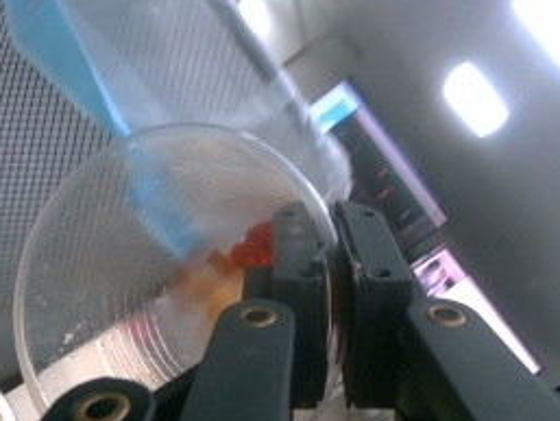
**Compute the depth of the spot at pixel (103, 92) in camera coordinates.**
Its depth is about 6.3 in.

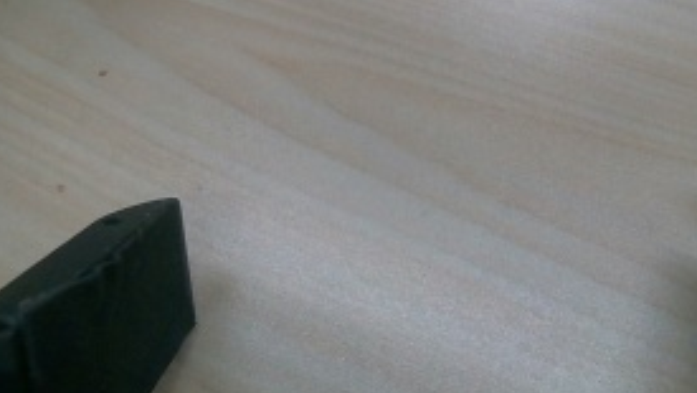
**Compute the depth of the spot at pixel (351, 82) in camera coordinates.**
Its depth is about 5.2 in.

